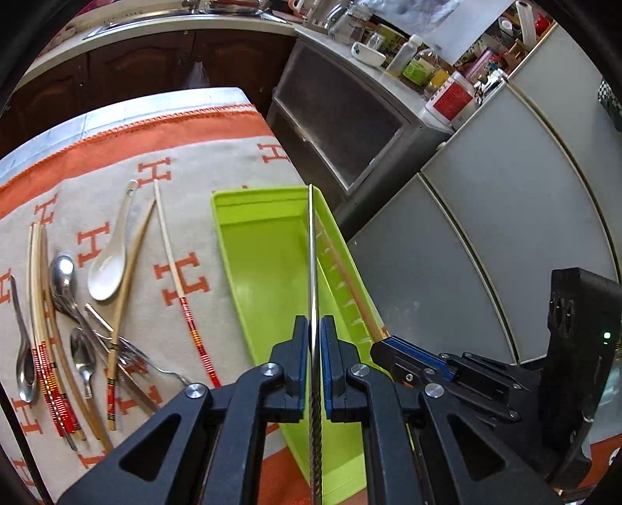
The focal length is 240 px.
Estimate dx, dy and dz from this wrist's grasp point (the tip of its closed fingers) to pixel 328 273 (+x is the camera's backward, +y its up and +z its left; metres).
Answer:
(-0.127, 0.025, -0.020)

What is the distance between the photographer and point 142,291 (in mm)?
182

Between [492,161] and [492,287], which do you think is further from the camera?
[492,287]

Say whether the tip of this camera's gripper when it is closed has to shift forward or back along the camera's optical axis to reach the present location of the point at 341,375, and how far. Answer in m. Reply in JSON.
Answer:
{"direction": "back", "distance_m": 0.053}

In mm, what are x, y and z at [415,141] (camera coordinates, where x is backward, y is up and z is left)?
(-473, 290, -250)

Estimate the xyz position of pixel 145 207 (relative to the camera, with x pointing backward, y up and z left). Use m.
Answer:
(-0.215, 0.063, 0.181)

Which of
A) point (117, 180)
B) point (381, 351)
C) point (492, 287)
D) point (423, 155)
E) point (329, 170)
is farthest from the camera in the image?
point (329, 170)

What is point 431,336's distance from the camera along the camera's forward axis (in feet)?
2.00

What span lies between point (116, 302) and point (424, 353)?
261 millimetres

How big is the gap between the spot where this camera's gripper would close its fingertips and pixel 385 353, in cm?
6.2

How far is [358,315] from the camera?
0.746 feet

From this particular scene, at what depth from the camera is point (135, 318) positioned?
0.17 meters

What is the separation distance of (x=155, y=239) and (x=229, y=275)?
107 mm

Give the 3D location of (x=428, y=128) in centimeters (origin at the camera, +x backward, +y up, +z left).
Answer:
(-43.8, 31.1, -27.2)

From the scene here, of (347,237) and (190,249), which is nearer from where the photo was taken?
(190,249)

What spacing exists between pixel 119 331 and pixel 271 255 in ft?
0.57

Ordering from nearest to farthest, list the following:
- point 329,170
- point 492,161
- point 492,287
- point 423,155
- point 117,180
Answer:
point 117,180, point 492,161, point 492,287, point 423,155, point 329,170

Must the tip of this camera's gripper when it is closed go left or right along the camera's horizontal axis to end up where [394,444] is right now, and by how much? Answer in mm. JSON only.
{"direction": "right", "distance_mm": 22}

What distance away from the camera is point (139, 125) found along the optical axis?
0.25m

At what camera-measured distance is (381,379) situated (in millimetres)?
75

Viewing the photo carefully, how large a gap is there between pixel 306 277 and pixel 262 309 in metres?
0.06

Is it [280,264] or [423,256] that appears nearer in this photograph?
[280,264]

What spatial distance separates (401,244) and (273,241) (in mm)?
461

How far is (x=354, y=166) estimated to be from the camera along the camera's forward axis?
0.64 metres

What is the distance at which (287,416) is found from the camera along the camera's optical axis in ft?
0.22

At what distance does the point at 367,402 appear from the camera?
0.07 meters

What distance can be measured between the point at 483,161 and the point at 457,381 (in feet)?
1.49
